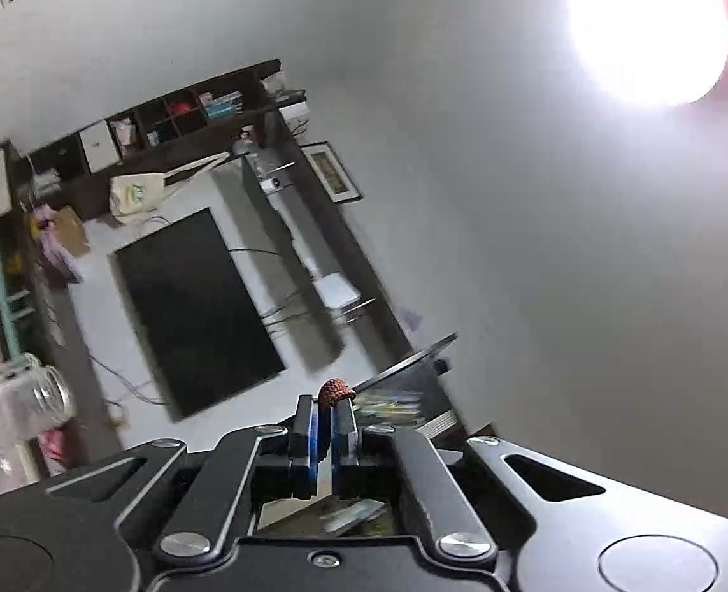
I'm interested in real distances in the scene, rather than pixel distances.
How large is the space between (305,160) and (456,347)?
1360 millimetres

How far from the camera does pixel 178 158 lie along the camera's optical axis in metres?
2.529

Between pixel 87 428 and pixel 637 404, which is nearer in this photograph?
pixel 87 428

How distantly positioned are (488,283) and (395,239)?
0.628 meters

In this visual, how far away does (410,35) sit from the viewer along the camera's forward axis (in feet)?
8.402

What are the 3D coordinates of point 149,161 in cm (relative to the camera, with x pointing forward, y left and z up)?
(241.8, 118.8, 75.6)

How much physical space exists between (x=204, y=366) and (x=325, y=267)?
870 mm

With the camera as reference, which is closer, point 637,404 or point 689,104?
point 689,104

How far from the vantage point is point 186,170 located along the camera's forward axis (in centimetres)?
260.2

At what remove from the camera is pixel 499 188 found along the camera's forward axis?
8.467 ft

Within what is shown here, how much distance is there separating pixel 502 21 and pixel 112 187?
7.284ft

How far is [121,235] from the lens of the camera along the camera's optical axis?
2471mm

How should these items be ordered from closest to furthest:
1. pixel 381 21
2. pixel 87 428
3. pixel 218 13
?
1. pixel 87 428
2. pixel 218 13
3. pixel 381 21

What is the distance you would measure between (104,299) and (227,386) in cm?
84.3

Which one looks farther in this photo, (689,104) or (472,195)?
(472,195)

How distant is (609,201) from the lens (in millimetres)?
2021

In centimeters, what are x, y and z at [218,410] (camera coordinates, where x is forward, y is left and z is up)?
(234.5, 74.2, -59.5)

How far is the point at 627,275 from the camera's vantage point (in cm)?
210.2

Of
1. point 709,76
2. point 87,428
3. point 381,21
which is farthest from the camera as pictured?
point 381,21

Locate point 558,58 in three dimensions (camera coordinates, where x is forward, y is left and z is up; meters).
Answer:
(1.859, -0.901, 1.062)

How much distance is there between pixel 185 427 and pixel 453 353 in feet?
4.953

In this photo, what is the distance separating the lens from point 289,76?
2866mm

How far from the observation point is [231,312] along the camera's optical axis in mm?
2493
